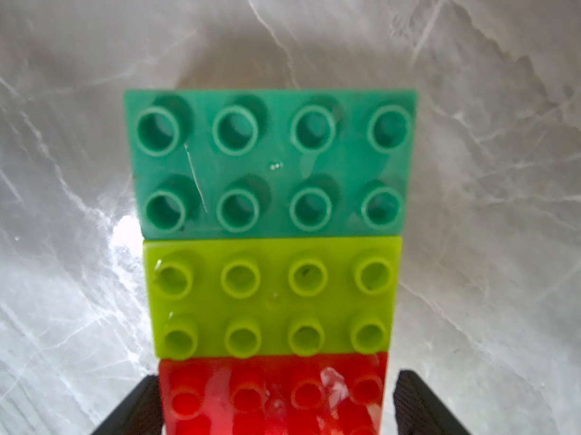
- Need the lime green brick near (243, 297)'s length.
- It measures roughly 2.4 in.
